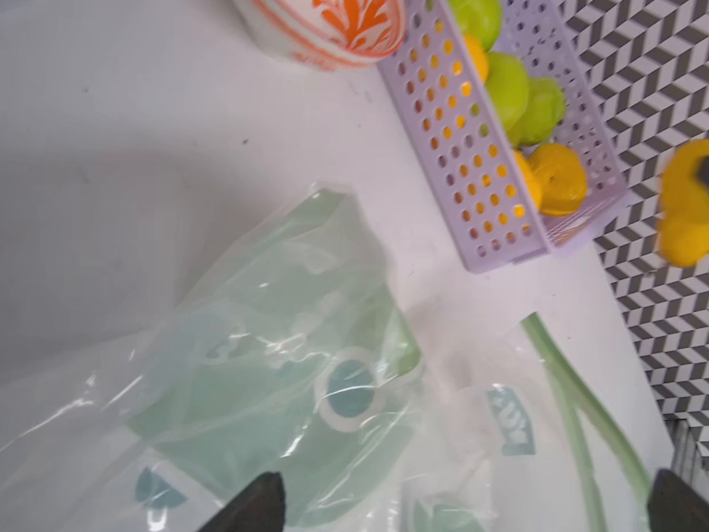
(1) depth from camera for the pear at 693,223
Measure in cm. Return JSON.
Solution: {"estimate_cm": 21.8}
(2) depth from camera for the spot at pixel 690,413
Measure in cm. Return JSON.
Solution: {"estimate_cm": 51.6}
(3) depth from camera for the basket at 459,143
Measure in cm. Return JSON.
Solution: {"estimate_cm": 26.7}
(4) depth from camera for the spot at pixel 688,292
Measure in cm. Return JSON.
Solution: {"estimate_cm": 47.6}
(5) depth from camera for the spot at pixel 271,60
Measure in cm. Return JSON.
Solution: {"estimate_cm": 25.4}
